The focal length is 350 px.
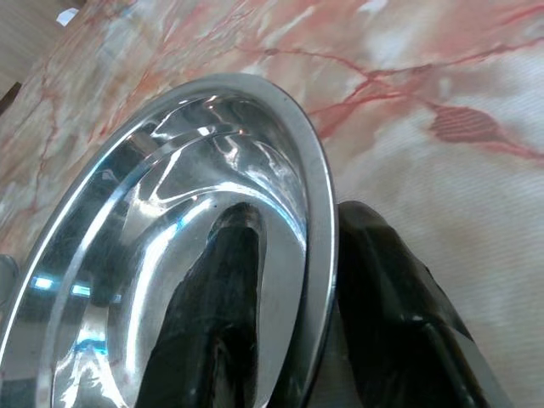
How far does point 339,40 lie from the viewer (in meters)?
0.164

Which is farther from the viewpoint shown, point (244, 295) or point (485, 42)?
point (485, 42)

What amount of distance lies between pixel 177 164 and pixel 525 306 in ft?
0.451

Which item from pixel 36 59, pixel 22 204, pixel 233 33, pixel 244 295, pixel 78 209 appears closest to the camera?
pixel 244 295

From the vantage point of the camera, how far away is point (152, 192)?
0.165m

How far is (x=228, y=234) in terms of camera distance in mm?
77

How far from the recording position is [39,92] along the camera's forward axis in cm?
68.2

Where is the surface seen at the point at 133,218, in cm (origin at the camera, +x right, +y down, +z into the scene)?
(-6.8, 0.8, 16.7)

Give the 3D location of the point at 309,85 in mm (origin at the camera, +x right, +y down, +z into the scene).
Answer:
(17, -55, 159)

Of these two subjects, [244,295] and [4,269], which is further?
[4,269]

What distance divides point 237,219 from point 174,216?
0.299 feet

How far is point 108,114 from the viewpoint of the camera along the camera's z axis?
32.7cm

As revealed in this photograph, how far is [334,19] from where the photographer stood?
17.3 centimetres

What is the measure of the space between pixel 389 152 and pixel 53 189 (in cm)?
32.9

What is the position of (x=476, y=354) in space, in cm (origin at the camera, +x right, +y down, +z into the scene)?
(4.0, 3.0, 6.7)

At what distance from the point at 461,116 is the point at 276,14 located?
0.148 meters

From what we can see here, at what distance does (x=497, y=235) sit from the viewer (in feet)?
0.290

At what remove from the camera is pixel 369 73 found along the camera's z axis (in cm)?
14.2

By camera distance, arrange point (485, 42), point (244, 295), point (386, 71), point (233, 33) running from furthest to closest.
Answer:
1. point (233, 33)
2. point (386, 71)
3. point (485, 42)
4. point (244, 295)

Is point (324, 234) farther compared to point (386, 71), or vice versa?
point (386, 71)

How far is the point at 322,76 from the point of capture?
0.518 feet

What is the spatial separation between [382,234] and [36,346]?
152 millimetres

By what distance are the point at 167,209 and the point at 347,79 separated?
10.3 cm
